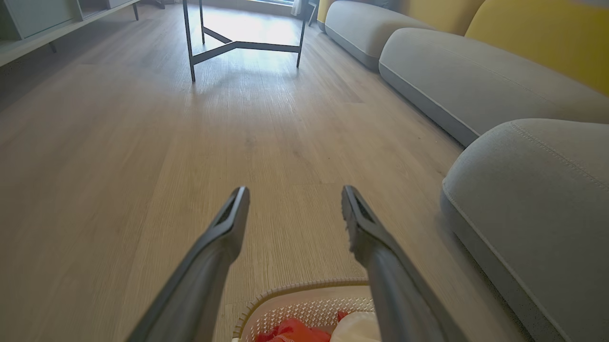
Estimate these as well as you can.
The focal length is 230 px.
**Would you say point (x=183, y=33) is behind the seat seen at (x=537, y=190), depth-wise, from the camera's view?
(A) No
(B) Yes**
B

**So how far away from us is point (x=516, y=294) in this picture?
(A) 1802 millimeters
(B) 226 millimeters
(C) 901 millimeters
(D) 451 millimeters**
D

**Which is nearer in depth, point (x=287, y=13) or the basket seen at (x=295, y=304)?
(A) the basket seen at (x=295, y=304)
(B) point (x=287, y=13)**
A

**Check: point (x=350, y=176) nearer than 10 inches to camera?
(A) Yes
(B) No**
B

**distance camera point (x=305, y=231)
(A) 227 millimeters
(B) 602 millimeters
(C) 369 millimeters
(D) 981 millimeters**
B

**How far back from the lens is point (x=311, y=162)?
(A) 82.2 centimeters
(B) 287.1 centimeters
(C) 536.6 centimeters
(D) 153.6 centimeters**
A

